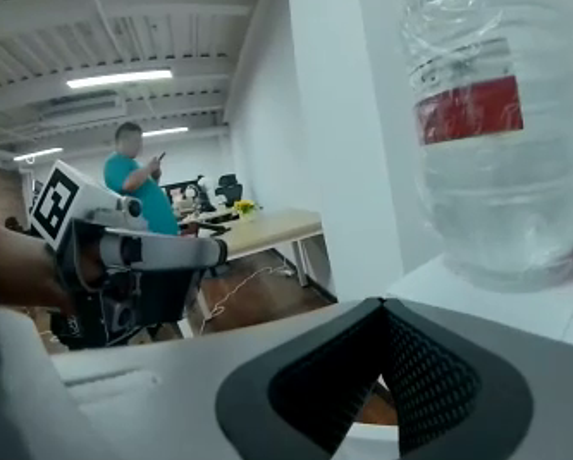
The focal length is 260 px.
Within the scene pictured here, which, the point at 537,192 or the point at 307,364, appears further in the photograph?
the point at 537,192

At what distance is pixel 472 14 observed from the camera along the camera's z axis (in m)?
0.17

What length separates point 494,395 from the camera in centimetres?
4.4

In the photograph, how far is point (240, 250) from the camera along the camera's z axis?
1412mm

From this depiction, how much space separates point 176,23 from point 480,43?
3.60 meters

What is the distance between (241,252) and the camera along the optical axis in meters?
1.42

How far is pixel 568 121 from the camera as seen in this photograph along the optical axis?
0.436ft

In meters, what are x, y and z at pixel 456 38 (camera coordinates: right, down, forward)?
(0.176, -0.215, 0.197)

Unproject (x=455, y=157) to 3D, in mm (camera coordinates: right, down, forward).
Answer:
(205, -87, 267)

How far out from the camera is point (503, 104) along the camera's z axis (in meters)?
0.18

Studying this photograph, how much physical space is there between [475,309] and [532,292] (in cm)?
8.3

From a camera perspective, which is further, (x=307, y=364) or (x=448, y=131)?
(x=448, y=131)

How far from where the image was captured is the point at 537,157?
6.58 inches

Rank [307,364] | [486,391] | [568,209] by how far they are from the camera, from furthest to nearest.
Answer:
1. [568,209]
2. [307,364]
3. [486,391]

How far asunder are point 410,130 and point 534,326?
21.64 inches

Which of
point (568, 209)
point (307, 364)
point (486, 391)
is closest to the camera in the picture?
point (486, 391)

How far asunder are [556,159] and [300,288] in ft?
8.34

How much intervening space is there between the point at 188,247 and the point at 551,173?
351 millimetres

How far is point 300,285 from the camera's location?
269.6 centimetres

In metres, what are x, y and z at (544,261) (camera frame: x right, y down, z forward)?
(0.306, 0.057, 0.220)

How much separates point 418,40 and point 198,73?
4.21 m

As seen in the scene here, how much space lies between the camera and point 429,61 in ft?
0.81

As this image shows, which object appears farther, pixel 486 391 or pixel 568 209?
pixel 568 209
